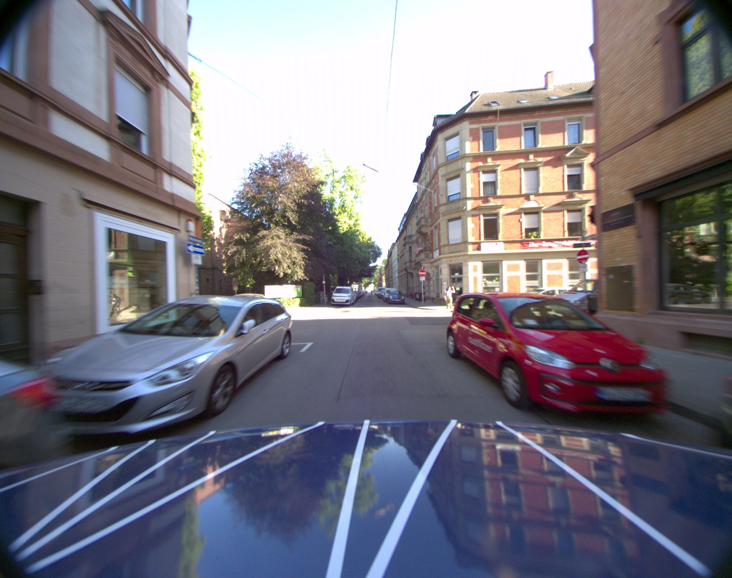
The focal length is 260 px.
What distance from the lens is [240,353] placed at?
3933 millimetres

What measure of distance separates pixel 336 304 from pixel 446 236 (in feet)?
38.4

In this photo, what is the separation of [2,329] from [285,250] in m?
18.3

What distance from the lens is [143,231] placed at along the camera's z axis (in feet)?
21.4

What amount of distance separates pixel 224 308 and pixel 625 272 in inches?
352

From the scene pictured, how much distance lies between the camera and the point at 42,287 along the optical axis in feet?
14.8

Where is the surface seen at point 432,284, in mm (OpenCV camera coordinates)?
(6435, -690, 25538)

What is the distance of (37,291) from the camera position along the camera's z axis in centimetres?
442

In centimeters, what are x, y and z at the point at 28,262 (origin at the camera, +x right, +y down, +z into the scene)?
(-583, -50, 442)

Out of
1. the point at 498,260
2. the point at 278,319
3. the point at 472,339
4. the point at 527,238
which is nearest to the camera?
the point at 472,339

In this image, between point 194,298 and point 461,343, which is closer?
point 461,343

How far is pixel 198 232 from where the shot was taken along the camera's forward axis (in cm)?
843

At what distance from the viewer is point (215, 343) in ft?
12.2

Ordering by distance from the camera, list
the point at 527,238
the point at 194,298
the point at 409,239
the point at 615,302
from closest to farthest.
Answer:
1. the point at 615,302
2. the point at 194,298
3. the point at 527,238
4. the point at 409,239

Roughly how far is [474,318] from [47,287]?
25.1 ft

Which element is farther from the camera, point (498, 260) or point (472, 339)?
point (498, 260)

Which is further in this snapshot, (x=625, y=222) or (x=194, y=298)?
(x=194, y=298)

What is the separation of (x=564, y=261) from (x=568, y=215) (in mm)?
3498

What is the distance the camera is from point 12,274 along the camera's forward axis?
4.32 metres

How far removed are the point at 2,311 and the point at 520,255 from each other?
78.6ft

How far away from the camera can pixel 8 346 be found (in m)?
4.22

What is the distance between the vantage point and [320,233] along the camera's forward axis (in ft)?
85.0

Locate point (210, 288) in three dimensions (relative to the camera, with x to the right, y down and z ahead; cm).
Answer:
(-2234, -41, 3664)
